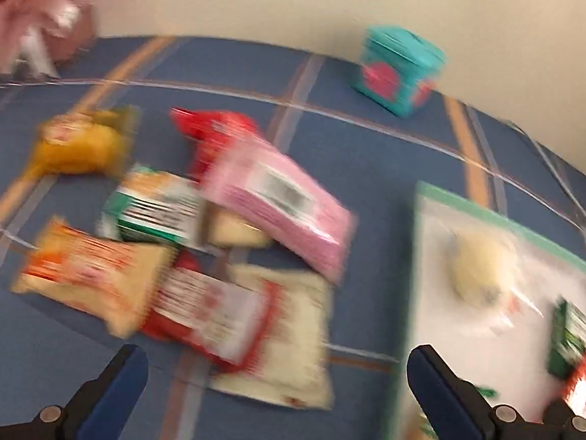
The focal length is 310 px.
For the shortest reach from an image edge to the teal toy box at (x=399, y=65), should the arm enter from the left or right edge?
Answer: right
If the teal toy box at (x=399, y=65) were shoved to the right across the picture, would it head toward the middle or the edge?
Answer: the edge
